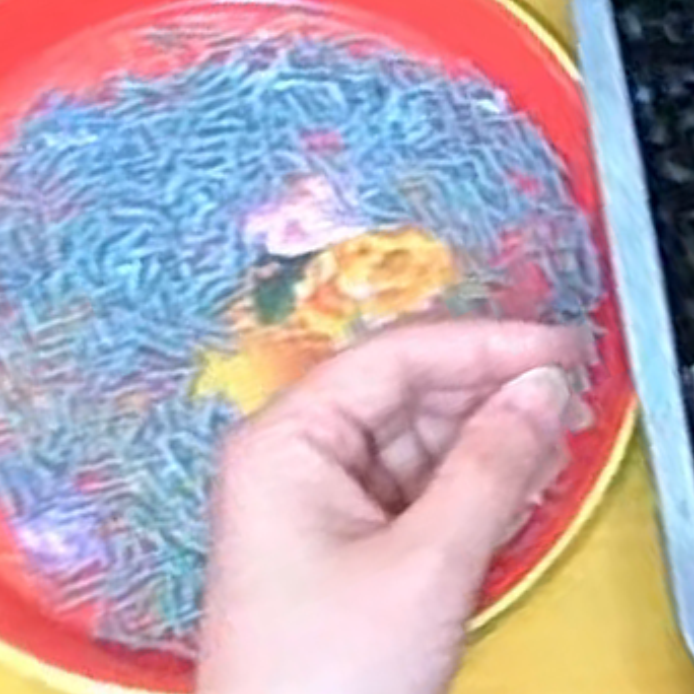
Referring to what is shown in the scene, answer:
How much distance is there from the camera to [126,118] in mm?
450

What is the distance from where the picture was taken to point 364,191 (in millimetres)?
443

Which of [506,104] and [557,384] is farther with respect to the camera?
[506,104]

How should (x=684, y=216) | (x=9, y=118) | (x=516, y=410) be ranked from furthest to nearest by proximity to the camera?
(x=9, y=118)
(x=684, y=216)
(x=516, y=410)

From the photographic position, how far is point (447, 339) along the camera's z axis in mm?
341

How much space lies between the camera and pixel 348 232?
0.441 meters

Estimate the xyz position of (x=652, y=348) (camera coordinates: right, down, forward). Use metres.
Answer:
(0.078, 0.000, 0.394)

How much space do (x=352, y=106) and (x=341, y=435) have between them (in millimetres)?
148

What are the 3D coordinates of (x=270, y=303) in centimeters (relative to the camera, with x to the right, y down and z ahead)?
(-2.1, -1.2, 43.5)

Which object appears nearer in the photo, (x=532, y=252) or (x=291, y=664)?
(x=291, y=664)

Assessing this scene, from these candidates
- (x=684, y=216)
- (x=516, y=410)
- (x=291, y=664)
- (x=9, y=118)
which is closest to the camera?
(x=291, y=664)

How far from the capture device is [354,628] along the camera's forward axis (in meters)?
0.305

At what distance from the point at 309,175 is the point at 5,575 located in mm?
138

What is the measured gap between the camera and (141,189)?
0.441m

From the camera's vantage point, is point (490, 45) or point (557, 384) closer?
point (557, 384)

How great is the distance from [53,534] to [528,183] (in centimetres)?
16.3

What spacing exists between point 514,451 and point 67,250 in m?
0.162

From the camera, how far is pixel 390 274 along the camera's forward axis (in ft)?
1.435

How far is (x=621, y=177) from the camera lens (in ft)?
1.334

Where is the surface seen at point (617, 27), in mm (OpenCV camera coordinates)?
(76, -89, 428)

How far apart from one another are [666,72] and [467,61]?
0.058 metres

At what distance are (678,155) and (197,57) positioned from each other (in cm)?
14.4

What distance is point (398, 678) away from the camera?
30.9 centimetres
